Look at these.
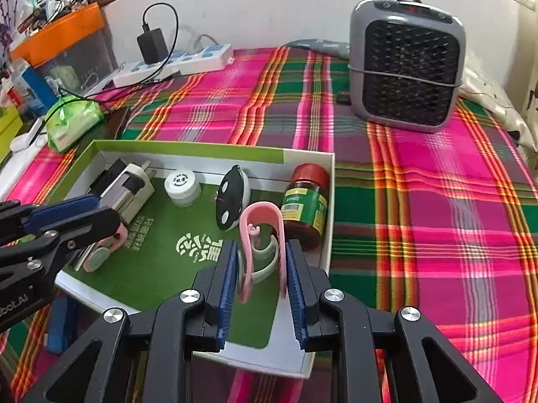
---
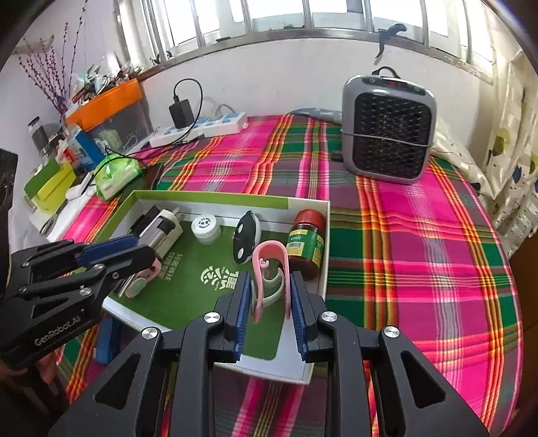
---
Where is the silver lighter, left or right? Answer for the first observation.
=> Left.
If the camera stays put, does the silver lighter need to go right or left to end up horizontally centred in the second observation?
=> Right.
